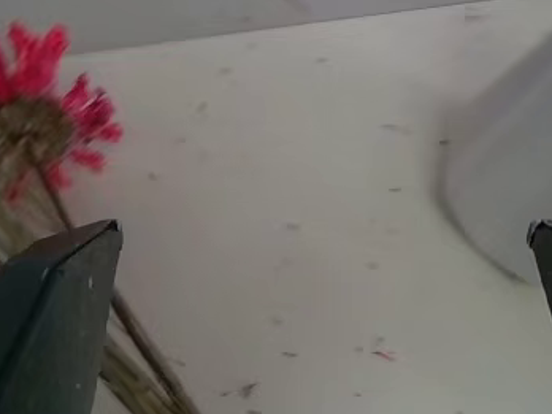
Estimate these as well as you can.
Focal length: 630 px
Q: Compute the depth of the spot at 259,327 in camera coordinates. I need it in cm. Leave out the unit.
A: 21.0
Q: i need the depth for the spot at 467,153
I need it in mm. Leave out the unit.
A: 224
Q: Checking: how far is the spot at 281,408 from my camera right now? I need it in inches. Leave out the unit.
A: 7.8
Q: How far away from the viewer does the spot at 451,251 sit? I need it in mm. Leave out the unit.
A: 246
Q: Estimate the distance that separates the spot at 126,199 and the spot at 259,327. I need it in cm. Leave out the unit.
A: 6.5
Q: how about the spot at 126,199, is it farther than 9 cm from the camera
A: yes
